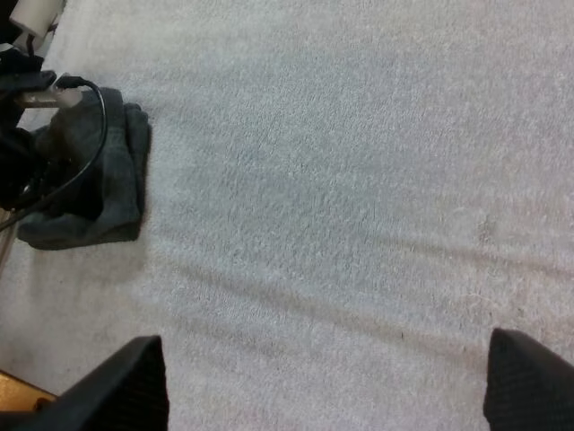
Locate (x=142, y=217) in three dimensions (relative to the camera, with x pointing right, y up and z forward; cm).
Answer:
(-15.3, 0.6, 55.3)

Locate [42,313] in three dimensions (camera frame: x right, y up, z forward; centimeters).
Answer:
(-26.4, -9.5, 58.0)

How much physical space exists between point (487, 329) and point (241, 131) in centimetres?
28.9

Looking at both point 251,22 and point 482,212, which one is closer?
point 482,212

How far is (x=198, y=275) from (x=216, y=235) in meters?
0.040

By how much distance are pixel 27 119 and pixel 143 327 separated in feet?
1.139

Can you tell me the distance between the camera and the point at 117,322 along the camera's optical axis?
530 mm

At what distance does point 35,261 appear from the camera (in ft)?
1.996

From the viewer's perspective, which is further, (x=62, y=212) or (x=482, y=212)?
(x=62, y=212)

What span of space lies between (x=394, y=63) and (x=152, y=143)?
26.3 cm

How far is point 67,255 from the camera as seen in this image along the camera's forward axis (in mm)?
589

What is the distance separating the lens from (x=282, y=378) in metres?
0.430

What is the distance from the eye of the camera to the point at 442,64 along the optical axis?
1.494 ft

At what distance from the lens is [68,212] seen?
56.2cm

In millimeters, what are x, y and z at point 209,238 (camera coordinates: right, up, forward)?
(-78, -13, 505)

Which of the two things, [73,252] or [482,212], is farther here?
[73,252]

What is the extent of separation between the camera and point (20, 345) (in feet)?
1.916

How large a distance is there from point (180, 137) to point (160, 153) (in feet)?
0.090

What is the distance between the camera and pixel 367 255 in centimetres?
42.2

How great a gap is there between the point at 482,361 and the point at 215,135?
32.5 centimetres

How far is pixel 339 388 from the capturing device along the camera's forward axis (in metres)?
0.400
